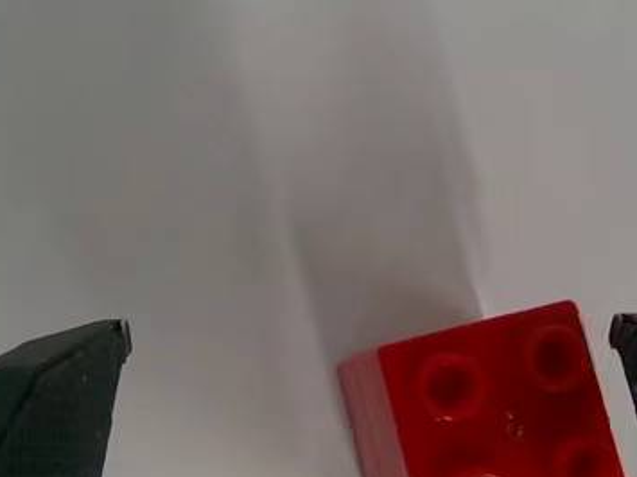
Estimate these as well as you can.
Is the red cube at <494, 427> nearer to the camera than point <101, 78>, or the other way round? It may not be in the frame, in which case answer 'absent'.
The red cube at <494, 427> is nearer the lens.
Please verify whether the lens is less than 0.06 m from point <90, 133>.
No.
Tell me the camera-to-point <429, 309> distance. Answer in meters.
It's 0.134 m away.
